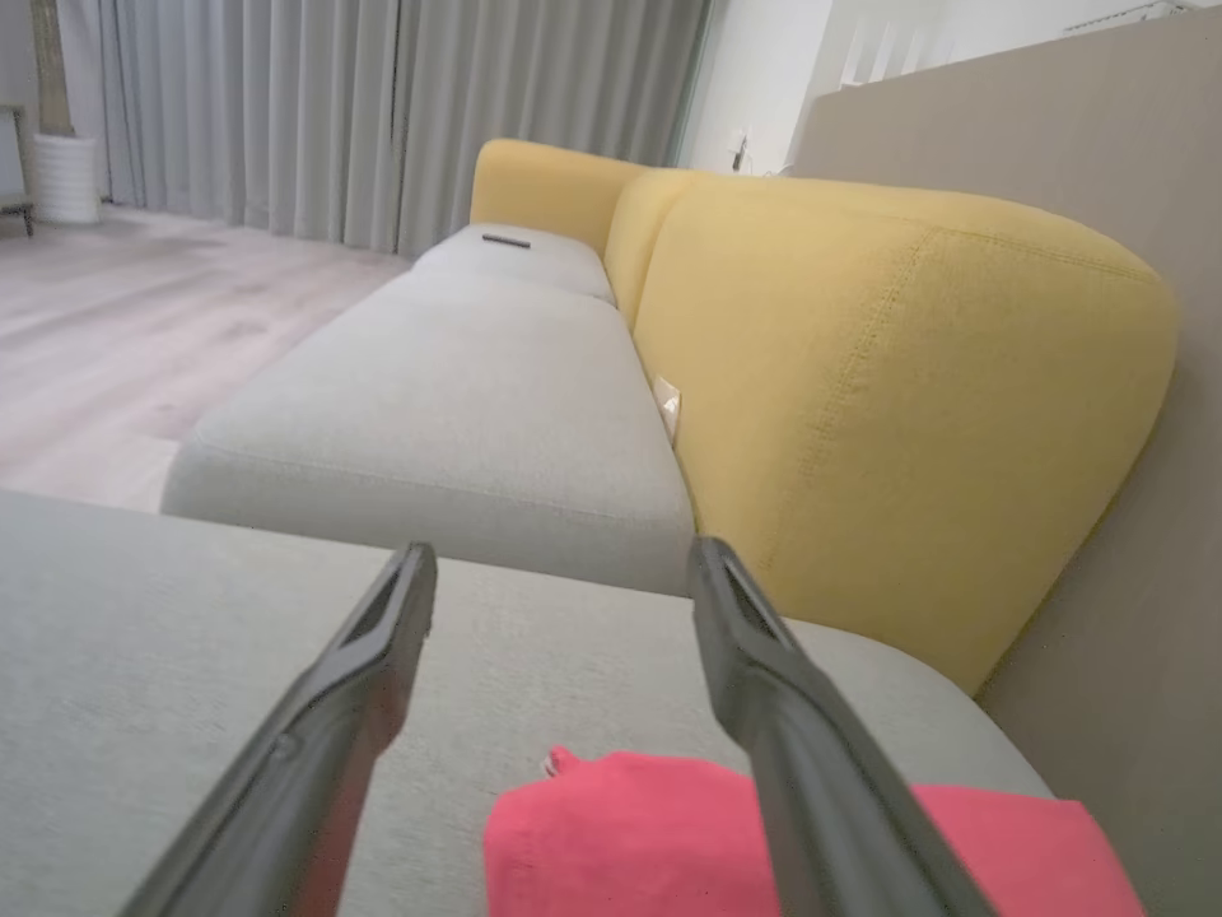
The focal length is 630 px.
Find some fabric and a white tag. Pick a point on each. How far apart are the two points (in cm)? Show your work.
Fabric: pixel (447, 424), depth ≈ 68.9 cm
White tag: pixel (668, 399), depth ≈ 96.9 cm
Difference across the image ≈ 30.5 cm
Depth difference = 96.9 − 68.9 = 28.0 cm
Distance = √(difference across the image² + depth difference²) = √(30.5² + 28.0²) = 41.4 cm
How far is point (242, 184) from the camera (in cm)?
340.9
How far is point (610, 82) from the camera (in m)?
3.167
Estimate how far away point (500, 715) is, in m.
0.320
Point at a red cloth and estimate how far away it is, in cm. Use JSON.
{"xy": [629, 838], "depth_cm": 20.2}
